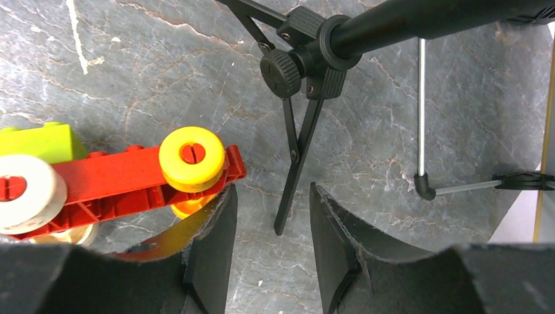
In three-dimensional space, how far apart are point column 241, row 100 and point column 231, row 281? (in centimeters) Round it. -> It comes to 12 centimeters.
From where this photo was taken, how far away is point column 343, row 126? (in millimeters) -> Point column 343, row 126 sits about 219 millimeters away.
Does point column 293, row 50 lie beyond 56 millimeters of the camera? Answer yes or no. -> Yes
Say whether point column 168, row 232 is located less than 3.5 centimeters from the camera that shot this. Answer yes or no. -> No
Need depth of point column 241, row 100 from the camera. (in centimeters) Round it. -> 19 centimeters from the camera.
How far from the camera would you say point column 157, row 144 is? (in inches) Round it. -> The camera is 7 inches from point column 157, row 144.
